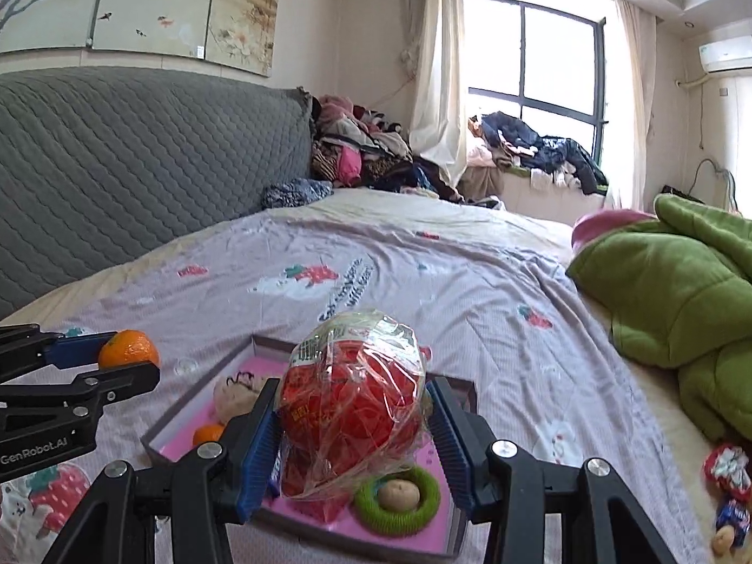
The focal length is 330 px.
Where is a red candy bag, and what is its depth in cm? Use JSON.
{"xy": [350, 391], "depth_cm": 8.6}
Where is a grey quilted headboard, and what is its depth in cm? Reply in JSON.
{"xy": [89, 166], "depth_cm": 58.9}
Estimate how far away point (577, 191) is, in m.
2.254
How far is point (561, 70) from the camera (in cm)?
229.5
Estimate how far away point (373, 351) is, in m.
0.098
